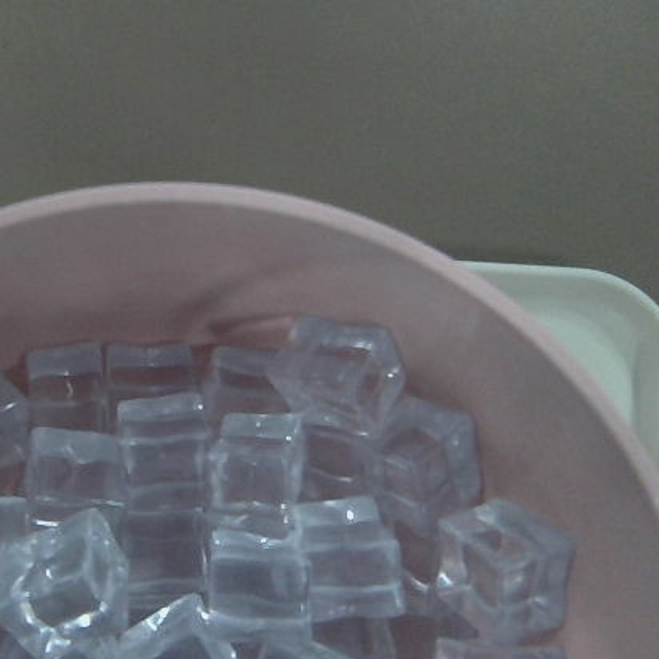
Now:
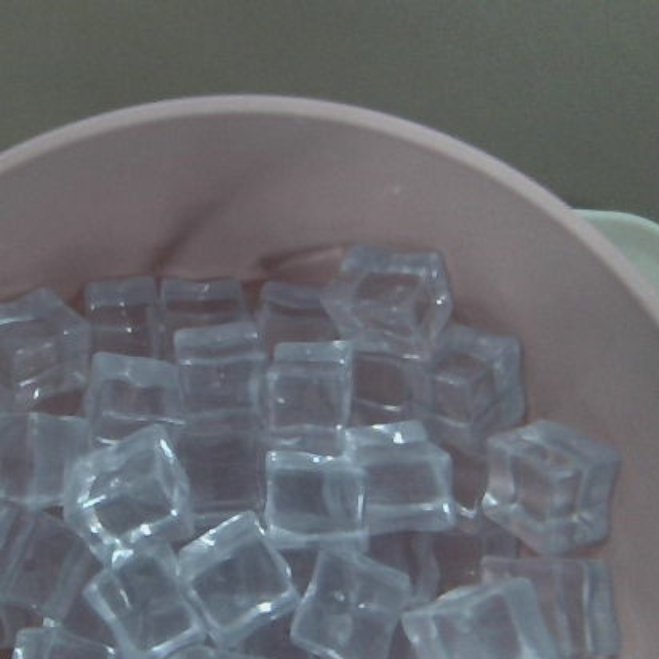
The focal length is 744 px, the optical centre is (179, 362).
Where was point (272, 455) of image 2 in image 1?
[217, 537]
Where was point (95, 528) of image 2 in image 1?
[30, 618]
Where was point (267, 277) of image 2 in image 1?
[218, 342]
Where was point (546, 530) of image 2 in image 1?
[499, 616]
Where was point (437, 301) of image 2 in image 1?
[388, 374]
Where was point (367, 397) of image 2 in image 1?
[319, 467]
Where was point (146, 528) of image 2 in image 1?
[84, 618]
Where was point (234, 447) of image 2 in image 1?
[179, 524]
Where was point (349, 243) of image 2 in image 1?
[298, 313]
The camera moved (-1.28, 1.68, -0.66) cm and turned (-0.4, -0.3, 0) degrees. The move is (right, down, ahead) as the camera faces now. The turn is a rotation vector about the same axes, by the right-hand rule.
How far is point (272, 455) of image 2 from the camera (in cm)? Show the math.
Match in image 1: (217, 537)
Lens distortion: small
Corrected for the turn = (217, 537) rotated by (0.4, 0.3, 0) degrees = (221, 532)
Parallax in y = 532 - 455 = 77 px
Pixels from centre = 532 - 362 = 170 px
Depth = (focal length * move down - pixels from centre * move ahead) / parallax = (744 * 1.68 - 170 * (-0.66)) / 77 = (1249.92 - (-112.2)) / 77 = 1362.12 / 77 = 17.7 cm
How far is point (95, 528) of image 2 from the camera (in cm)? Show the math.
Match in image 1: (30, 618)
Lens distortion: small
Corrected for the turn = (30, 618) rotated by (0.4, 0.3, 0) degrees = (34, 612)
Parallax in y = 612 - 528 = 84 px
Pixels from centre = 612 - 362 = 250 px
Depth = (focal length * move down - pixels from centre * move ahead) / parallax = (744 * 1.68 - 250 * (-0.66)) / 84 = (1249.92 - (-165)) / 84 = 1414.92 / 84 = 16.8 cm
